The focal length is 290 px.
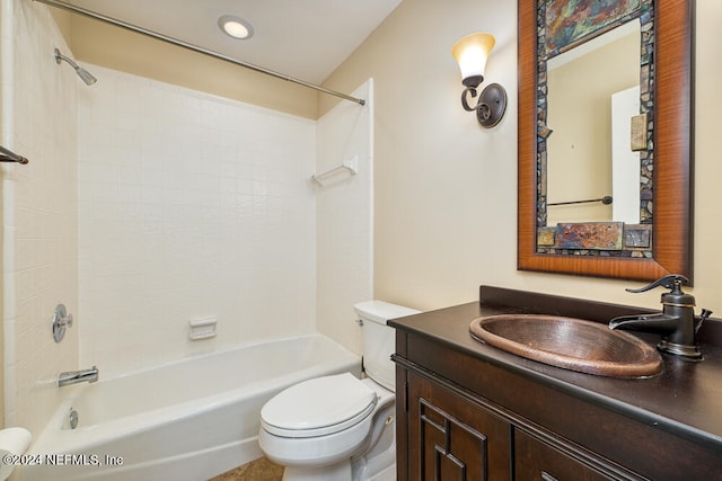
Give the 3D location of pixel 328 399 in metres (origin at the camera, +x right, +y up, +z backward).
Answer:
(-0.14, -0.71, -1.31)

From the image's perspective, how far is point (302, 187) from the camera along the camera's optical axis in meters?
2.44

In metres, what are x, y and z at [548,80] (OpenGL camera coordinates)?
(0.63, 0.54, -0.99)

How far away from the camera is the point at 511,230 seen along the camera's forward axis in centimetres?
109

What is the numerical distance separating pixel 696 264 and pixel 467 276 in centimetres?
66

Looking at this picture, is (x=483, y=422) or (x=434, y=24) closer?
(x=483, y=422)

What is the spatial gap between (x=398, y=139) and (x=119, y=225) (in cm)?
176

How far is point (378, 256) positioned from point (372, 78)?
1099 millimetres

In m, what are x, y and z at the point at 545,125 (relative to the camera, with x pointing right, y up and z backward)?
(0.62, 0.39, -0.99)

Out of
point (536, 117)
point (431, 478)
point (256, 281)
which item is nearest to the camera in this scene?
point (431, 478)

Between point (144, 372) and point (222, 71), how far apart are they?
81.6 inches

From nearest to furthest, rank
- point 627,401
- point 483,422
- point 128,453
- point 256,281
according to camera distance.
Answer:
point 627,401 → point 483,422 → point 128,453 → point 256,281

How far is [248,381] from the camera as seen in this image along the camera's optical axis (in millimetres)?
2113

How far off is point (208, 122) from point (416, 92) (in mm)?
1460

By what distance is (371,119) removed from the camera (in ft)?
5.96

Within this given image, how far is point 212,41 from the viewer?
189 centimetres

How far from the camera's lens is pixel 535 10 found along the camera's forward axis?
101 centimetres

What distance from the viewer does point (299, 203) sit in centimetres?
242

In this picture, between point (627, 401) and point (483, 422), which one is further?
point (483, 422)

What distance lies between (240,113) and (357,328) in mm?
1763

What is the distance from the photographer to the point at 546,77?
3.25 ft

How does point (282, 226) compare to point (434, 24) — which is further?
point (282, 226)

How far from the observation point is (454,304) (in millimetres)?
1311
